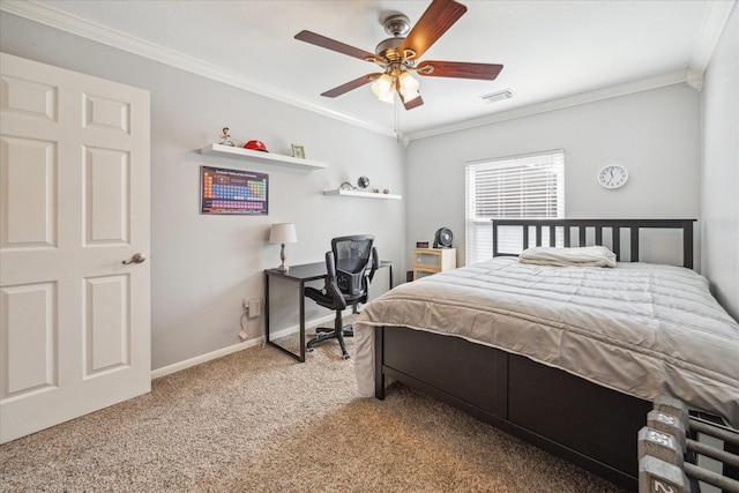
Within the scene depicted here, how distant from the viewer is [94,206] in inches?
80.2

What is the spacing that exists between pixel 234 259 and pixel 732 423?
313cm

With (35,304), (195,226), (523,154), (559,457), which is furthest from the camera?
(523,154)

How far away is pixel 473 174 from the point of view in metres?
4.30

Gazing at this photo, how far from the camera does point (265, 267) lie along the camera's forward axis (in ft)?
10.6

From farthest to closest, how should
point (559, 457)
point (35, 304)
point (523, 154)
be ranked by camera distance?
1. point (523, 154)
2. point (35, 304)
3. point (559, 457)

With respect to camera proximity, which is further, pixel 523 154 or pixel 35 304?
pixel 523 154

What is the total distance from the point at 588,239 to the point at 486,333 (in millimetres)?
2603

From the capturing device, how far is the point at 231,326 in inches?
117

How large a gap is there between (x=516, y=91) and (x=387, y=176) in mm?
1920

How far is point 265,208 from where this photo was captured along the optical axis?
10.4ft

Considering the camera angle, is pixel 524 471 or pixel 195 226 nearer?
pixel 524 471

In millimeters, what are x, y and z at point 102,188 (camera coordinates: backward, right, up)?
(-2064, -1725, 373)

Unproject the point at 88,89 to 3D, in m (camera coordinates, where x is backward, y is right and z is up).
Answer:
(-1.98, -1.74, 0.97)

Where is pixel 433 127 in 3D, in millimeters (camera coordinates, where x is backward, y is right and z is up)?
(-4512, 904, 1677)

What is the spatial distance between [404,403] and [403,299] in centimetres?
72

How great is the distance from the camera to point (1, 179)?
1.76m

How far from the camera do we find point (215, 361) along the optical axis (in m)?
2.79

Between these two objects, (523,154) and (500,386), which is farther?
(523,154)

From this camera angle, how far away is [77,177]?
77.7 inches

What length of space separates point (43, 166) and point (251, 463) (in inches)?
80.7

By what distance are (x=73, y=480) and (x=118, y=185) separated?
65.2 inches

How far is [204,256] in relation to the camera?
2.78 meters
